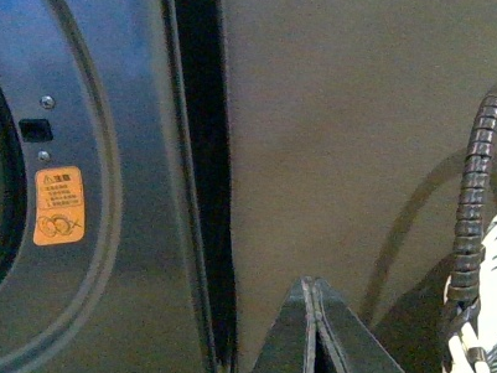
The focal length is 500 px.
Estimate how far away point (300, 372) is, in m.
0.072
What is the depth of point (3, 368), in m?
0.416
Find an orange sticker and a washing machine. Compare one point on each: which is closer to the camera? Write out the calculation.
Orange sticker: at (58, 185), depth ≈ 32.6 cm
Washing machine: at (34, 295), depth ≈ 37.5 cm
Comparison: 32.6 < 37.5
Closer: orange sticker
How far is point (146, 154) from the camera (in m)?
0.309
